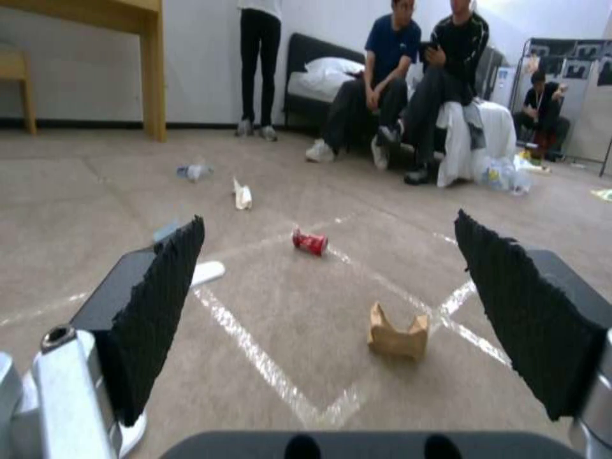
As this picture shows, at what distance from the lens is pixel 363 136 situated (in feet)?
10.22

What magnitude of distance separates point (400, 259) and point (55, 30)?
255.9 cm

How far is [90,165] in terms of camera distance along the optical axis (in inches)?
66.37

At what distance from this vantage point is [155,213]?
129.5cm

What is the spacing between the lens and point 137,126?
8.587 ft

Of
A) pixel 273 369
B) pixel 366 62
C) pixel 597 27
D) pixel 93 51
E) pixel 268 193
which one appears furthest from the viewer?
pixel 597 27

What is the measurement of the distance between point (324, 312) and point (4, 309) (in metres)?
0.79

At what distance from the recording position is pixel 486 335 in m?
0.91

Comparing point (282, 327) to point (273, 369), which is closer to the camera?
point (273, 369)

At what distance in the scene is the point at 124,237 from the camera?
3.576ft

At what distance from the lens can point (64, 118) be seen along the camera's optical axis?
227.5cm

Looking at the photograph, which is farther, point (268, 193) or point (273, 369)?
point (268, 193)

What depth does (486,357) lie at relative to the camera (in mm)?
828

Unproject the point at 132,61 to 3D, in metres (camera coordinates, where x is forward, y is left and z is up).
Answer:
(2.498, 1.416, 1.023)

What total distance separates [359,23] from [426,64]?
82.96 inches

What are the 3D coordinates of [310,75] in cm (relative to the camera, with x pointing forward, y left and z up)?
(340.3, -3.1, 127.1)

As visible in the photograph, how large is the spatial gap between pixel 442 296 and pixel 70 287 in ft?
3.69

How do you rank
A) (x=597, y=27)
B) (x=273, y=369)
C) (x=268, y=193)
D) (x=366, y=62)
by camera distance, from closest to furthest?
(x=273, y=369)
(x=268, y=193)
(x=366, y=62)
(x=597, y=27)

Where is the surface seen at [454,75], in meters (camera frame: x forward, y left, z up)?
(2.458, -1.164, 0.920)

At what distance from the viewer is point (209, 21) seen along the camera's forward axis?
9.242ft

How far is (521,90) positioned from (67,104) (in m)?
6.28

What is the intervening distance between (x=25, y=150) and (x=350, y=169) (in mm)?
2055

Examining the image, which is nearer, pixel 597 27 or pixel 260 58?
pixel 260 58
